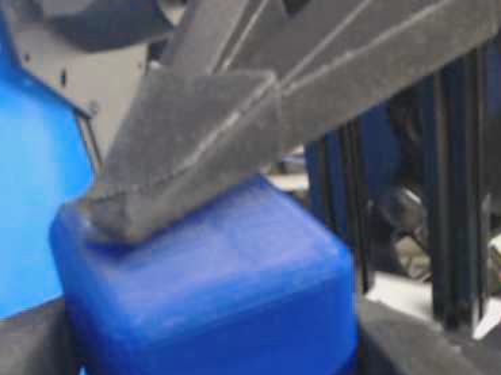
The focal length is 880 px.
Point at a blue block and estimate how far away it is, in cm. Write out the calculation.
Location: (218, 331)
Edges: (89, 368), (352, 304)
Size in pixels = sqrt((352 - 89)^2 + (368 - 304)^2) = 271 px
Actual size: about 4.0 cm
Distance from the camera = focal length * actual size / size in pixels = 880 * 4.0 / 271 = 13.0 cm
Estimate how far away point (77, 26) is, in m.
0.545
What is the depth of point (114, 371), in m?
0.121
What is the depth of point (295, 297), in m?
0.122
